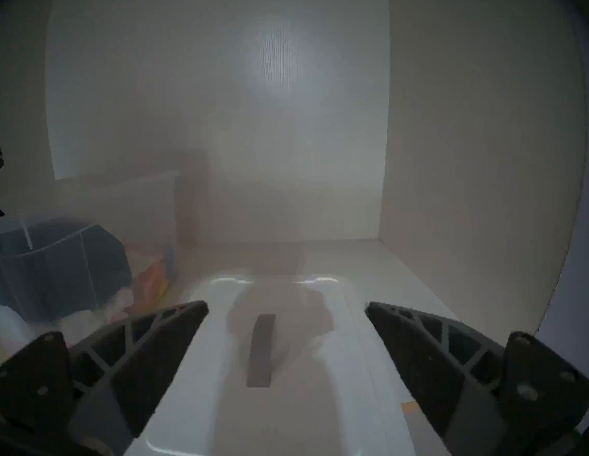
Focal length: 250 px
Query: Work out which of point 375,125 and point 180,323 is closer to the camera.
Result: Point 180,323.
Query: What's the camera depth reading for point 447,227? Roughly is fine.
Result: 0.42 meters.
Query: Quick one: point 243,397 or point 289,183, which is farther out from the camera?
Result: Point 289,183.
